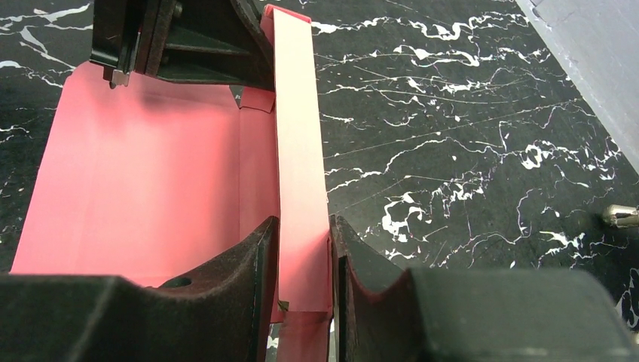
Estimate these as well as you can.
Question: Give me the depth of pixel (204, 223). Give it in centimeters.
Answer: Looks like 18.7 centimeters.

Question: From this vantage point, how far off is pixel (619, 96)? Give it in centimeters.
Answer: Estimated at 42.5 centimeters.

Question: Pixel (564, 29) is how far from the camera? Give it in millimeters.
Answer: 459 millimeters, roughly.

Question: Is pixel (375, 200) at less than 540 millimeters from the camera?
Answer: yes

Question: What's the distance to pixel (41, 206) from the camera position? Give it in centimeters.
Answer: That's 16.1 centimeters.

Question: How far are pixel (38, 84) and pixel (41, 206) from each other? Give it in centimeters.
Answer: It comes to 8.1 centimeters.

